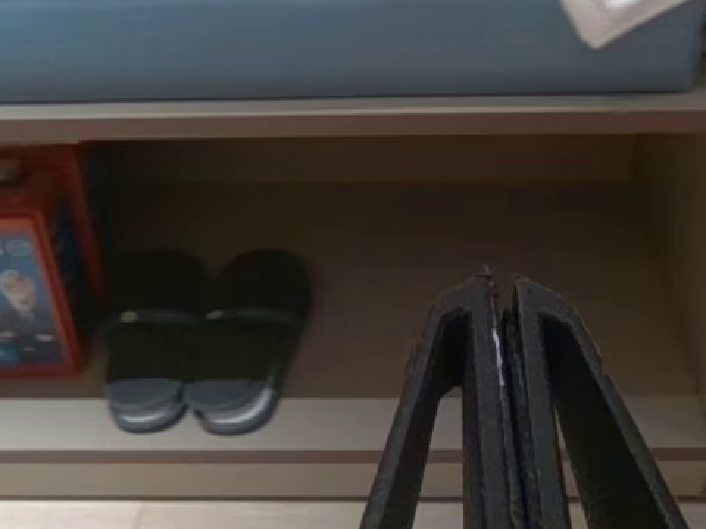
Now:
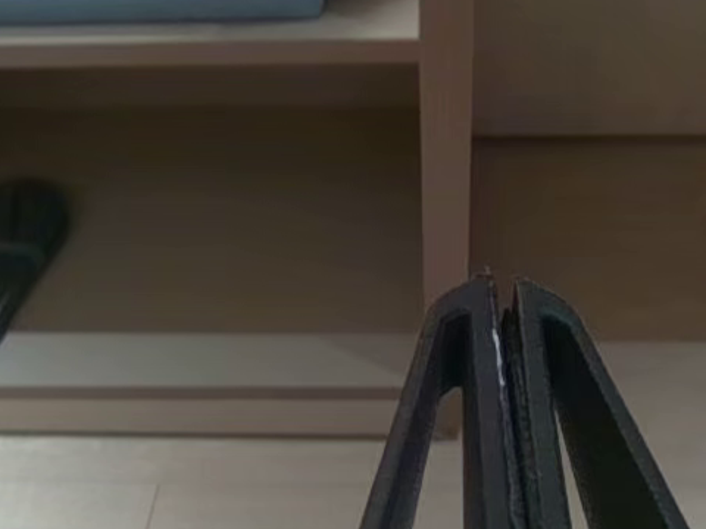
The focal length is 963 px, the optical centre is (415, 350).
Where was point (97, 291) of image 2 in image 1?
[361, 358]
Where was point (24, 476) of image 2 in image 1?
out of view
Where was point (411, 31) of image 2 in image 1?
out of view
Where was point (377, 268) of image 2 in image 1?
[632, 335]
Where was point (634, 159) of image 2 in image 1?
out of view
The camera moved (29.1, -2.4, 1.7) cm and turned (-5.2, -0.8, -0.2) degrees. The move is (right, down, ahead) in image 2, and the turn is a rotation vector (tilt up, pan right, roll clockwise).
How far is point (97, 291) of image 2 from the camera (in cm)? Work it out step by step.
Match in image 1: (361, 358)
Lens distortion: small
Without the rotation = (361, 358) rotated by (5.2, 0.8, 0.2) degrees = (374, 270)
Disparity in x = 374 - 97 = 277 px
Pixels from centre = 374 - 415 = -41 px
Depth = (focal length * move right - pixels from centre * move ahead) / disparity = (963 * 29.1 - (-41) * 1.7) / 277 = (28023.3 - (-69.7)) / 277 = 28093 / 277 = 101.4 cm
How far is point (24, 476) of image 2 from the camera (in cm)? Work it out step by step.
Match in image 1: out of view, so can't triangulate
Depth ≈ 92.8 cm
